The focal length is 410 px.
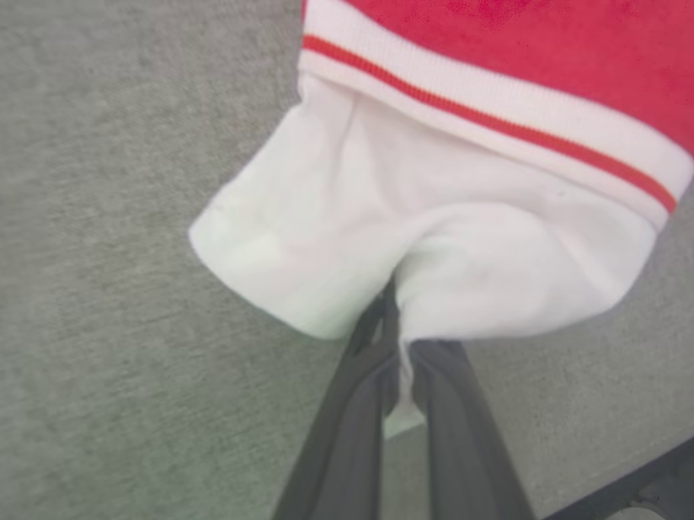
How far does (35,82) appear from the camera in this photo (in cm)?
11.2

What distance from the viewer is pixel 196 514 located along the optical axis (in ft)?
0.370

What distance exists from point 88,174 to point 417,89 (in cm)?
8.4

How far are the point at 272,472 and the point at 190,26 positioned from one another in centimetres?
12.0

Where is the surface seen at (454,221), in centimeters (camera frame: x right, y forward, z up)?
(2.6, 9.9, 1.0)

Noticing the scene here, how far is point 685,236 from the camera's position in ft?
0.403

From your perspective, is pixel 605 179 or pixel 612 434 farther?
pixel 612 434

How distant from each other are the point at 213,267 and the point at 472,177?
0.229 ft

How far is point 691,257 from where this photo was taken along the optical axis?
0.404 feet

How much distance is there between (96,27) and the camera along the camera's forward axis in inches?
4.45

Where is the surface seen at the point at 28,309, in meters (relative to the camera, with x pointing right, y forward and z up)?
(-0.076, 0.110, -0.012)

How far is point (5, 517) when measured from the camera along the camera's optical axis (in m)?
0.109

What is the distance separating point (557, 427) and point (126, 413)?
0.121 m

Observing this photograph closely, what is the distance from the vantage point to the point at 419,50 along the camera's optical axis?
102 mm

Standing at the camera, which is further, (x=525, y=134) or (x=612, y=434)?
(x=612, y=434)

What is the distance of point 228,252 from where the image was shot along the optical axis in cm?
11.0

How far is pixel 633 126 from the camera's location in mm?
94

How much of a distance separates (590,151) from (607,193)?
0.040 ft

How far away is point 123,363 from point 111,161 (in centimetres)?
5.0

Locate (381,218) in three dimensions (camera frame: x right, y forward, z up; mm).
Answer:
(9, 103, 10)
